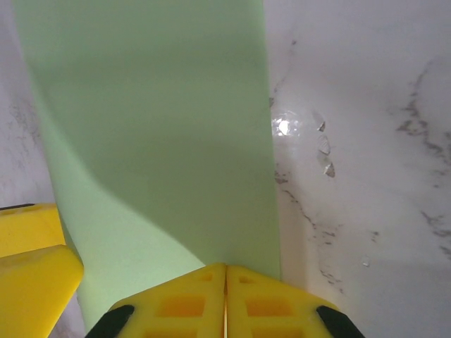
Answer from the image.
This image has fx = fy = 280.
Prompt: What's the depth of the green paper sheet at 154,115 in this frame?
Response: 10.3 centimeters

